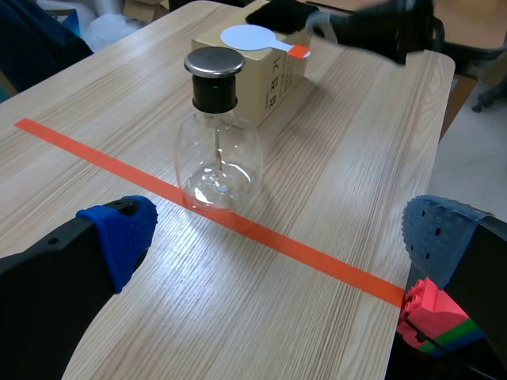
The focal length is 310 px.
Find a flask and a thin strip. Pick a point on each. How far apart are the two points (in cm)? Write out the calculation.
Flask: pixel (219, 148), depth ≈ 29.6 cm
Thin strip: pixel (321, 261), depth ≈ 30.9 cm
Gap across the image ≈ 14.9 cm
Depth gap = 30.9 − 29.6 = 1.3 cm
Distance = √(gap across the image² + depth gap²) = √(14.9² + 1.3²) = 15.0 cm
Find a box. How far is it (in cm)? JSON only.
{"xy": [272, 73], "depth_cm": 40.2}
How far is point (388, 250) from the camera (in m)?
0.319
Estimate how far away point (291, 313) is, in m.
0.276
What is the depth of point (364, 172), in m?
0.389
